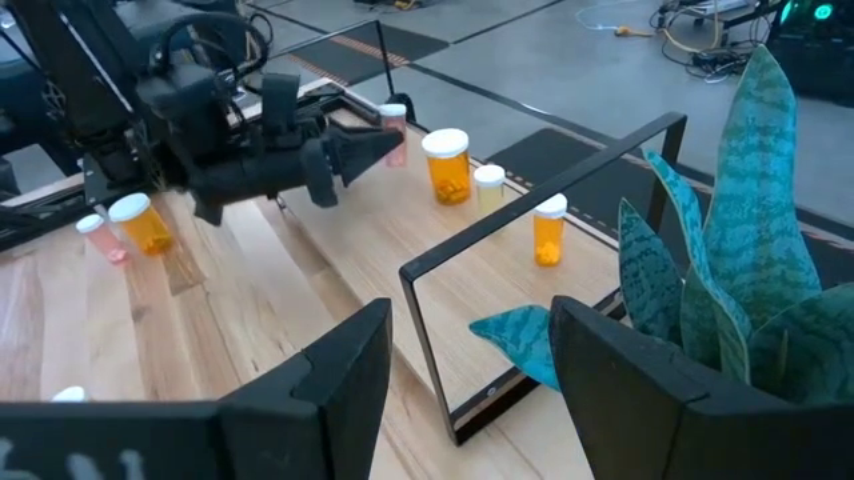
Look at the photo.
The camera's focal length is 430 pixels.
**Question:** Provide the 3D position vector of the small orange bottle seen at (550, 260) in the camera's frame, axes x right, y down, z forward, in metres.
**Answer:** (0.100, 0.016, 0.359)

